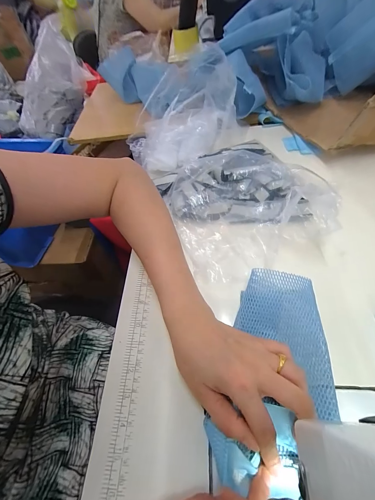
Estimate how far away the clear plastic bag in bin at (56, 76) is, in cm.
78.2
